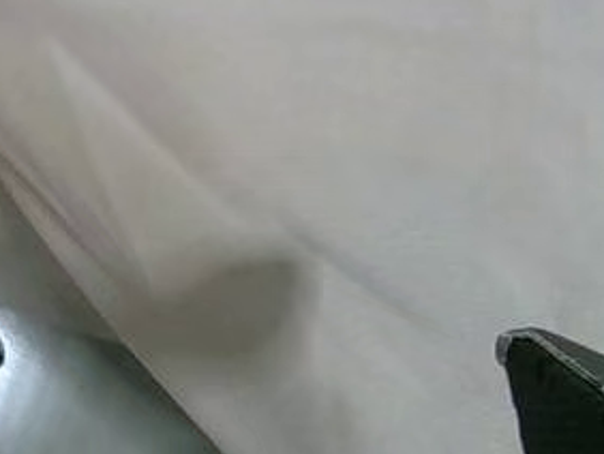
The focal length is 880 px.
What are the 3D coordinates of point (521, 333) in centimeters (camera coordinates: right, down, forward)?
(2.8, 1.4, 11.6)

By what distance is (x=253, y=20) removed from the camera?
0.490ft

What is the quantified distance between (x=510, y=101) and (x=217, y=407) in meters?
0.08

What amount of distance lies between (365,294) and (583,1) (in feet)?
0.22

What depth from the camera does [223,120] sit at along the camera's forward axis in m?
0.15

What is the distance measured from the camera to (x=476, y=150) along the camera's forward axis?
162 millimetres

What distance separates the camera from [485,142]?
163 millimetres

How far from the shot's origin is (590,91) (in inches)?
6.62

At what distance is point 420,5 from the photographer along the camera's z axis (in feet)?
0.52

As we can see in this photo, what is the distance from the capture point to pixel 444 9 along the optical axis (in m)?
0.16

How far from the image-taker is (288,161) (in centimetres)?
15.5

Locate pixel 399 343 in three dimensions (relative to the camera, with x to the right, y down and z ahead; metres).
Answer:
(0.018, 0.022, 0.166)

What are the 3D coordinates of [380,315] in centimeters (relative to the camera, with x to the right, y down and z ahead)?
(1.4, 1.7, 16.5)

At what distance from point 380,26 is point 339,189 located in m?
0.03

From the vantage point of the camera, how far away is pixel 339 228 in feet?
0.52
